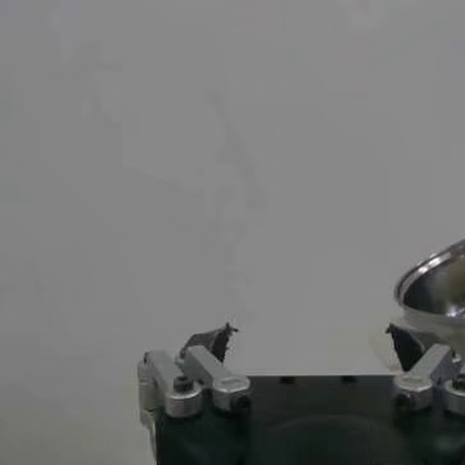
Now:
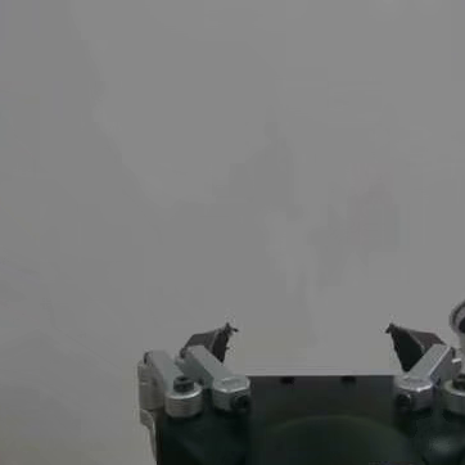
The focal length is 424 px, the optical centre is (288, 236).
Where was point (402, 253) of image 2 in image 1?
[358, 226]
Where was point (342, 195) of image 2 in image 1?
[295, 177]
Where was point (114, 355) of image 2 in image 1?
[96, 352]
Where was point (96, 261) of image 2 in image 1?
[66, 265]
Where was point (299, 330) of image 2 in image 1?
[269, 309]
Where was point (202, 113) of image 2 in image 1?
[150, 110]
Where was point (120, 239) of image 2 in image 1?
[85, 242]
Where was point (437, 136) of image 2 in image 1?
[381, 110]
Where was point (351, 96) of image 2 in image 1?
[294, 79]
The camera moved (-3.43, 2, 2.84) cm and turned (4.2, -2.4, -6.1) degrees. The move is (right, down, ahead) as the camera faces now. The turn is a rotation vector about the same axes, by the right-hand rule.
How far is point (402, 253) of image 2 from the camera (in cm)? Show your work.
In image 1: (358, 226)
Lens distortion: small
Corrected for the turn = (358, 226) rotated by (-4.2, 2.4, 6.1) degrees = (375, 266)
Disparity in x = 375 - 402 = -27 px
Pixels from centre = 375 - 288 = 87 px
Depth = (focal length × move right - pixels from centre × move ahead) / disparity = (424 × (-3.43) - 87 × 2.84) / (-27) = (-1454.32 - 247.08) / (-27) = -1701.4 / (-27) = 63.0 cm
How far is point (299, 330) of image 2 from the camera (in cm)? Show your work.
In image 1: (269, 309)
Lens distortion: small
Corrected for the turn = (269, 309) rotated by (-4.2, 2.4, 6.1) degrees = (277, 340)
Disparity in x = 277 - 299 = -22 px
Pixels from centre = 277 - 288 = -11 px
Depth = (focal length × move right - pixels from centre × move ahead) / disparity = (424 × (-3.43) - (-11) × 2.84) / (-22) = (-1454.32 - (-31.24)) / (-22) = -1423.08 / (-22) = 64.7 cm
